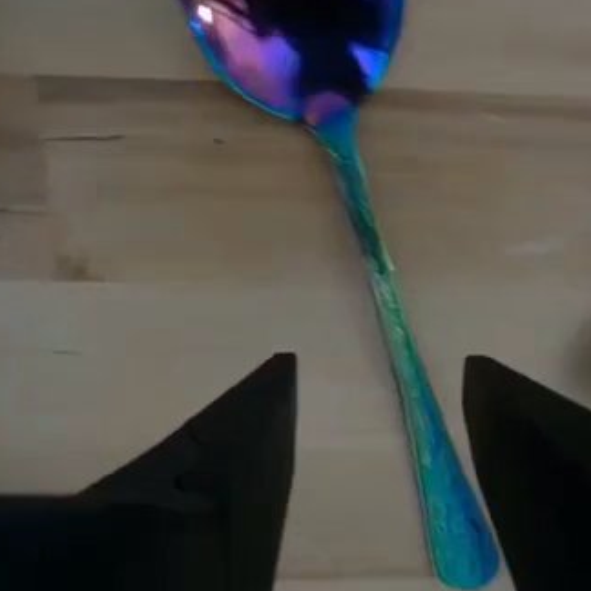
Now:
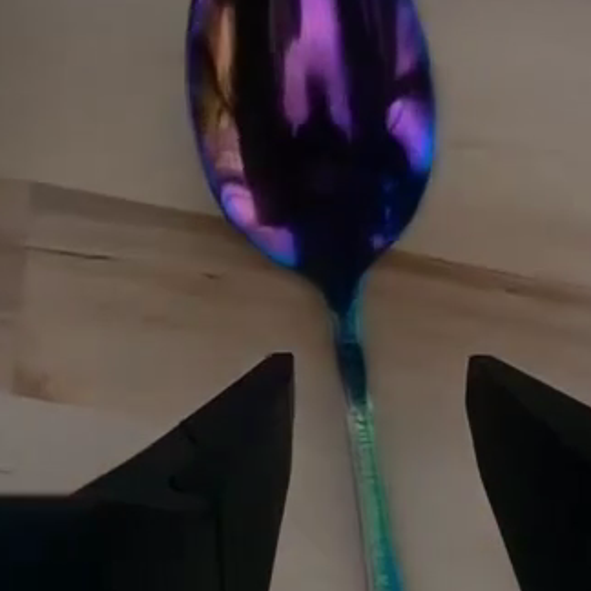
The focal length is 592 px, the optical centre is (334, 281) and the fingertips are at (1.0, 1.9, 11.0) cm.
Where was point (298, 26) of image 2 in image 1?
out of view
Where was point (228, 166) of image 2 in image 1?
[216, 26]
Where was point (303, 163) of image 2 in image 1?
[289, 12]
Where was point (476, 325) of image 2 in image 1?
[466, 151]
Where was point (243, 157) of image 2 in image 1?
[234, 11]
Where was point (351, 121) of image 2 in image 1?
out of view
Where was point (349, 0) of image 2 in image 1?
out of view
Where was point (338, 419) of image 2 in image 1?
[355, 265]
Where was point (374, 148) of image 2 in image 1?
out of view
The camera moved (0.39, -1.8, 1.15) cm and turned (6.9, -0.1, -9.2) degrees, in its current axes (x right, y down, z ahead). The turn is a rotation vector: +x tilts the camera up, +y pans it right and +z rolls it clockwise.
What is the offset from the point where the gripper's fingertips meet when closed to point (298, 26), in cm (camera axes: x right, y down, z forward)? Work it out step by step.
Match in image 1: out of view, so can't triangulate
Depth ≈ 10.3 cm
Right of the camera = (x - centre x) · depth / focal length = (298 - 334) · 10.3 / 592 = -0.6 cm
Down from the camera = (y - centre y) · depth / focal length = (26 - 281) · 10.3 / 592 = -4.4 cm
Offset = (right, down, depth) - fingertips = (-0.6, -4.4, 10.3) - (1.0, 1.9, 11.0) = (-1.6, -6.3, -0.7) cm
Would the fingertips close on that exact spot? no
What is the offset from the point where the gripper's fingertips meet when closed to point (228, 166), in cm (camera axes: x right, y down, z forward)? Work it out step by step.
Match in image 1: (216, 26)
Lens distortion: small
Without the rotation = (216, 26) rotated by (-6.9, 0.1, 9.2) degrees = (257, 92)
Disparity in y = 92 - 166 = -74 px
Pixels from centre = 92 - 281 = -189 px
Depth = (focal length · move down - pixels from centre · move ahead) / disparity = (592 · (-1.8) - (-189) · 1.15) / (-74) = (-1065.6 - (-217.35)) / (-74) = -848.25 / (-74) = 11.5 cm
Right of the camera = (x - centre x) · depth / focal length = (228 - 334) · 11.5 / 592 = -2.1 cm
Down from the camera = (y - centre y) · depth / focal length = (166 - 281) · 11.5 / 592 = -2.2 cm
Offset = (right, down, depth) - fingertips = (-2.1, -2.2, 11.5) - (1.0, 1.9, 11.0) = (-3.1, -4.1, 0.5) cm
Would the fingertips close on that exact spot? no
